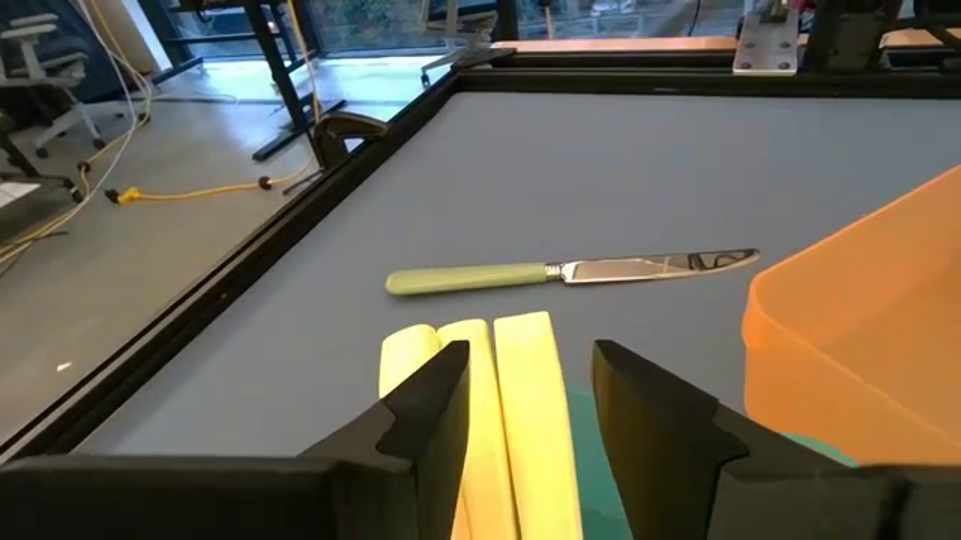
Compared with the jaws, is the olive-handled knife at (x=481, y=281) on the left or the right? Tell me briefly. The answer is left.
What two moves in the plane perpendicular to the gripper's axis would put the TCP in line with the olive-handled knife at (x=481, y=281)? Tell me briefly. Move the gripper 0.5 in left and 1.7 in down.
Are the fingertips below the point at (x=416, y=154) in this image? Yes.
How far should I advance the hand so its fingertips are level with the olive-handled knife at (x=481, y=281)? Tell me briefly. About 6.6 in, forward only.
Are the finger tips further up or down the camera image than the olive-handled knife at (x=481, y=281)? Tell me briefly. The finger tips are further down in the camera image.
